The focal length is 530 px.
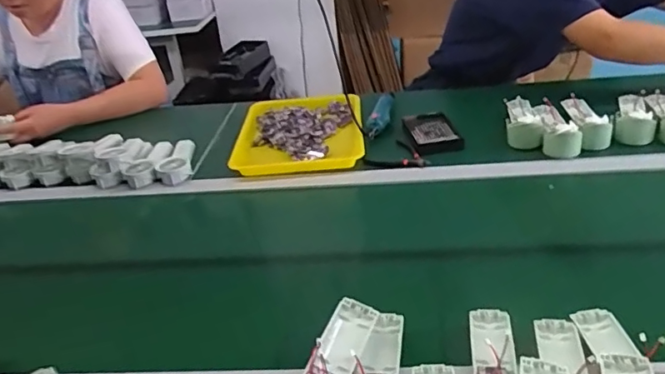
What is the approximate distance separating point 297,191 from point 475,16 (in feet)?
2.031

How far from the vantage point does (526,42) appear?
1119 mm

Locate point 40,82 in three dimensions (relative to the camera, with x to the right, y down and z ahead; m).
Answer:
(-0.752, -0.270, 1.380)

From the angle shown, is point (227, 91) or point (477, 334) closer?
point (477, 334)

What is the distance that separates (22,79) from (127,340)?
96.4 cm

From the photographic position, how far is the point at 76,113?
121.3cm

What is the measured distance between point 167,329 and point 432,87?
851 mm

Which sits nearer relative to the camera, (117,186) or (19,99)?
(117,186)

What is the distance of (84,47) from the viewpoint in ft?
4.345

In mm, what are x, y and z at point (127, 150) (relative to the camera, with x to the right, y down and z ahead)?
(-389, -69, 1013)

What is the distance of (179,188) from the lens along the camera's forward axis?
0.961 meters

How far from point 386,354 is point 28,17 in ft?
4.086

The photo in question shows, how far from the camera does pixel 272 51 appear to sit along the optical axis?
2.255m

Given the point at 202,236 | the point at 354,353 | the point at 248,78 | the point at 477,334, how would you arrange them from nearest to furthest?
1. the point at 354,353
2. the point at 477,334
3. the point at 202,236
4. the point at 248,78

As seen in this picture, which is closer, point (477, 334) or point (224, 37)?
point (477, 334)

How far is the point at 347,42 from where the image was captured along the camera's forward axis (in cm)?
215.8

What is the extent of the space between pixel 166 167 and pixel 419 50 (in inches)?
62.04

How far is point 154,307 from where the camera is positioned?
759 millimetres

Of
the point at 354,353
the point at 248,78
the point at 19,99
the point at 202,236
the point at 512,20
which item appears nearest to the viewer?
the point at 354,353

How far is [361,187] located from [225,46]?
1.491 meters

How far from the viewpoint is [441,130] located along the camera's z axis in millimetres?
1010

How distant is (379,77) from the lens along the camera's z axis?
2.290 m

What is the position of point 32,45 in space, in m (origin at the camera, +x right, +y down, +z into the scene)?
(-0.753, -0.356, 1.348)
